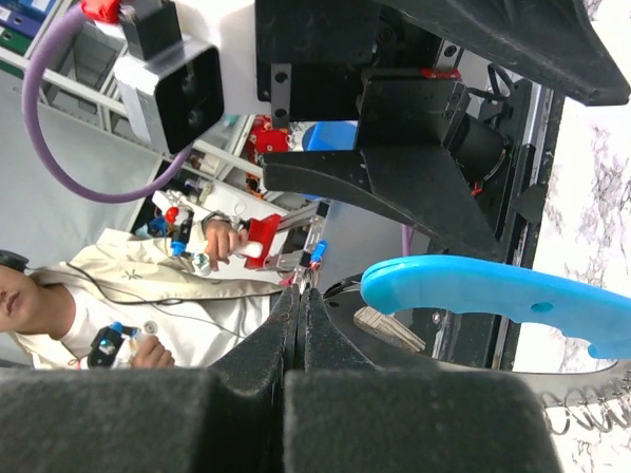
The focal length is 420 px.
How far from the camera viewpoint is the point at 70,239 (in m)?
2.345

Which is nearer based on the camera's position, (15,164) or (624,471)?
(624,471)

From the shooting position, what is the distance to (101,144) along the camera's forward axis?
7.988 ft

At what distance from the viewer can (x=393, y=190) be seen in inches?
7.88

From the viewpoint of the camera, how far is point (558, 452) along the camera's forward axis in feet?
0.097

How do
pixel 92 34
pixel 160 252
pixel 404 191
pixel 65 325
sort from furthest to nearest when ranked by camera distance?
pixel 92 34 → pixel 160 252 → pixel 65 325 → pixel 404 191

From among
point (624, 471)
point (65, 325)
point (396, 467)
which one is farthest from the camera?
point (65, 325)

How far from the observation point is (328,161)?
211 millimetres

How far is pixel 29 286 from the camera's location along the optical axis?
936 millimetres

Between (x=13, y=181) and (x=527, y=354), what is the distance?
2.637 metres

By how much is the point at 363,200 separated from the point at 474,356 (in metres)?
0.265

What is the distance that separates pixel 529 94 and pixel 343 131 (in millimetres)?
399

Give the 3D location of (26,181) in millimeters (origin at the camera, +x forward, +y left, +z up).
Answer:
(2252, 1572, 302)

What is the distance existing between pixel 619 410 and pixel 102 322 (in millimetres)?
1038

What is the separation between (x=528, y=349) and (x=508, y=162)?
0.664ft

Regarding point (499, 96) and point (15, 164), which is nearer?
point (499, 96)

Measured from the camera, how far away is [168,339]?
1.049m

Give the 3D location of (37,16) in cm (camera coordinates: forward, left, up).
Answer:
(176.0, 118.1, 93.5)

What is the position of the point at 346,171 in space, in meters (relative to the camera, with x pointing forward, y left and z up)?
(0.207, -0.016, 0.032)

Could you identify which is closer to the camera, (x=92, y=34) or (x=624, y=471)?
(x=624, y=471)

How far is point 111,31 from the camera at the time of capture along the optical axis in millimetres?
167

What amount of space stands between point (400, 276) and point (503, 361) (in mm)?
283

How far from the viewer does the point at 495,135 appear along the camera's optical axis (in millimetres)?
444
